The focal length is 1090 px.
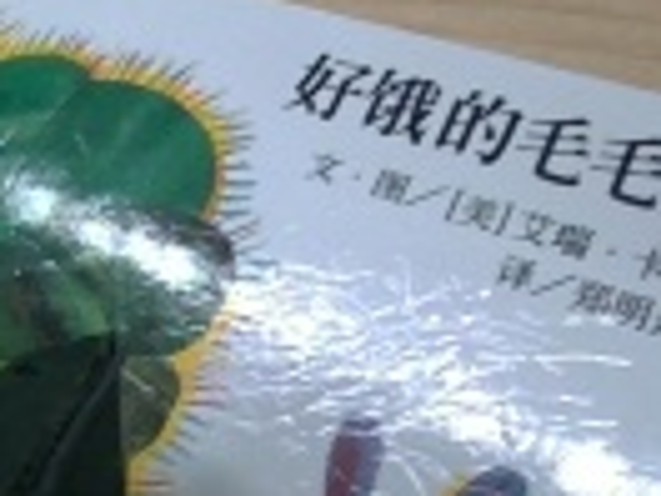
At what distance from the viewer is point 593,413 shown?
0.089 metres

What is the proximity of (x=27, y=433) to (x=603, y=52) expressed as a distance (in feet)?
0.289

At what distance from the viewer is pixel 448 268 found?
0.099m

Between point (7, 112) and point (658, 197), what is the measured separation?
0.242 feet

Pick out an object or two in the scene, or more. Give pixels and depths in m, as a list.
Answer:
- book (182, 363): 0.101 m

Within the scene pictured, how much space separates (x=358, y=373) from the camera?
0.096m

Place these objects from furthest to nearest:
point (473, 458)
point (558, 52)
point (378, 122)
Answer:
1. point (558, 52)
2. point (378, 122)
3. point (473, 458)

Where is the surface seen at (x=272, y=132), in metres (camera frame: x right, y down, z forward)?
(-0.006, -0.012, 0.113)

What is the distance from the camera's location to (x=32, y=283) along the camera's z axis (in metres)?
0.111

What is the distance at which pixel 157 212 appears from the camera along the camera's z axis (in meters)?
0.112

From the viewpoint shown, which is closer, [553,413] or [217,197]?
[553,413]

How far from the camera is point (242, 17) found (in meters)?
0.126

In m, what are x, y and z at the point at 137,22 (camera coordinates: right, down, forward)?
(-0.023, -0.026, 0.131)

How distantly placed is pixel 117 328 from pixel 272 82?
32 millimetres

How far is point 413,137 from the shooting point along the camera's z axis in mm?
107

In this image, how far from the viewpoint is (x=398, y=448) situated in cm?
9.2

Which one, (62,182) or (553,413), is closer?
(553,413)

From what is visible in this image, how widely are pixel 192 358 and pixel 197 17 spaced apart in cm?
4.6
